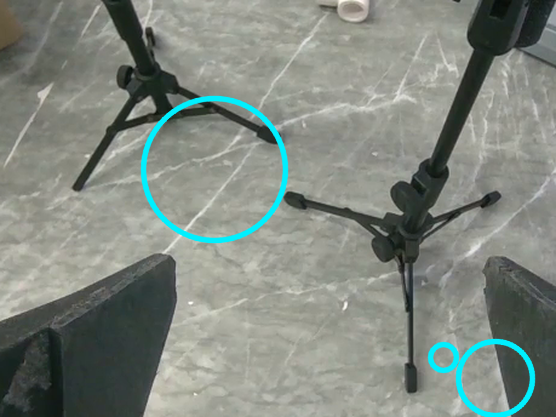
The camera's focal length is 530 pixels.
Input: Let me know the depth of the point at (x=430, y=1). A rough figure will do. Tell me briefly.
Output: Roughly 589 millimetres from the viewpoint.
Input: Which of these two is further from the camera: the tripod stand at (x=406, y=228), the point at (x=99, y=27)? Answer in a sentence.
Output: The farther one is the point at (x=99, y=27).
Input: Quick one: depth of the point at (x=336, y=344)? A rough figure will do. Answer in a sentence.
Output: The point at (x=336, y=344) sits about 433 millimetres away.
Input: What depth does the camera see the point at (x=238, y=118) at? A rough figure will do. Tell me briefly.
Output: Depth: 499 millimetres.
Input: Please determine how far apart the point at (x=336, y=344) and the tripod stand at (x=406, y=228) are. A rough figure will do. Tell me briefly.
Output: Roughly 122 millimetres.
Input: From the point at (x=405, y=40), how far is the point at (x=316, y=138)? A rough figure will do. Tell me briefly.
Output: Approximately 163 millimetres.
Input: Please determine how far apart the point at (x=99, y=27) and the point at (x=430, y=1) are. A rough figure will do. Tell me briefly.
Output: About 370 millimetres apart.
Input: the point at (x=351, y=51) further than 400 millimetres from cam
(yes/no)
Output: Yes
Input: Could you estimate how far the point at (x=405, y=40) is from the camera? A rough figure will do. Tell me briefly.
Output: About 566 millimetres.
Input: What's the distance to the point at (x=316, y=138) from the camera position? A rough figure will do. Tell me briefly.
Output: About 518 millimetres from the camera.
